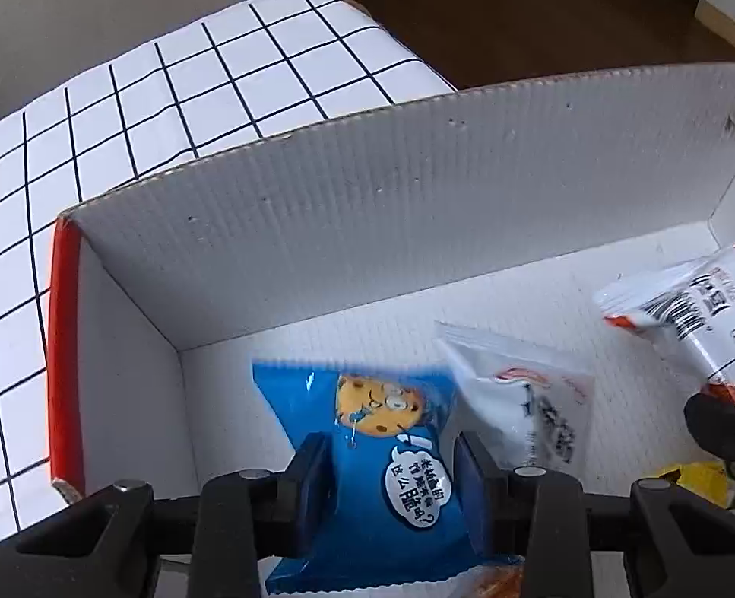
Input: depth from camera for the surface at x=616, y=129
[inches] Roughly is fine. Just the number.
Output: 7
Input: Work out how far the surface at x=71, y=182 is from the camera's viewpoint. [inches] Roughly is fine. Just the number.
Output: 12
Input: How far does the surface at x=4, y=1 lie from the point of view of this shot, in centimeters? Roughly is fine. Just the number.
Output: 75
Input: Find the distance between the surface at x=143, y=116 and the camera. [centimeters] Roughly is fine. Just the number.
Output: 33
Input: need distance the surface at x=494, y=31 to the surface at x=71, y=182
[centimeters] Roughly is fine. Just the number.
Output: 145
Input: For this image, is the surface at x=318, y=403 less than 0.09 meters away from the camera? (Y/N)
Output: N
